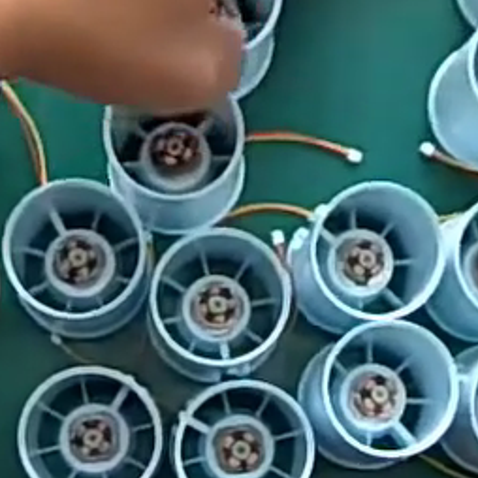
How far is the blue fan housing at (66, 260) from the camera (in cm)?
42.2
